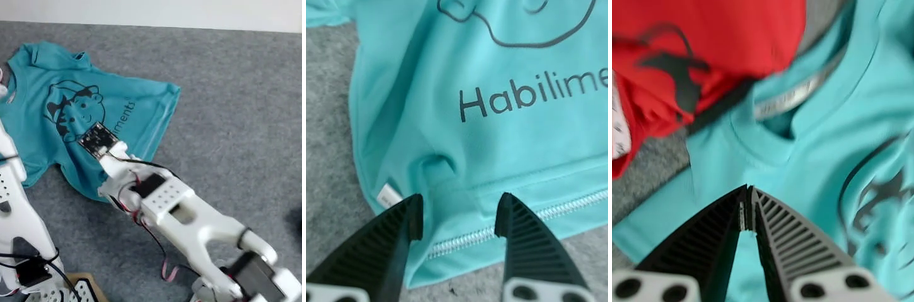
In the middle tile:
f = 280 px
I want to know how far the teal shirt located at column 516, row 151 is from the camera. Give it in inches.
6.5

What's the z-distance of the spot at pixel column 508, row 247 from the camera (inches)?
3.7

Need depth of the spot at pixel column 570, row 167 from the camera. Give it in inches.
6.7

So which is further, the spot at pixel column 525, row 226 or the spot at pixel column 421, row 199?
spot at pixel column 421, row 199

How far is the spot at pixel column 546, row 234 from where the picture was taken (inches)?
3.9

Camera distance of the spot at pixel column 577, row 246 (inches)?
6.6

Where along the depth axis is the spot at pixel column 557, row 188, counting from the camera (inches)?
6.6

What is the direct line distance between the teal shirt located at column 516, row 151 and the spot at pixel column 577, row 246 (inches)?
2.6

